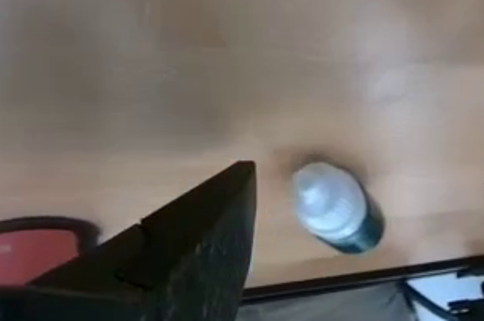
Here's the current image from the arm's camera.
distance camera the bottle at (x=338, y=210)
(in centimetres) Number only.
12.7
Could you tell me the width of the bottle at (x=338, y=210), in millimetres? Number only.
17
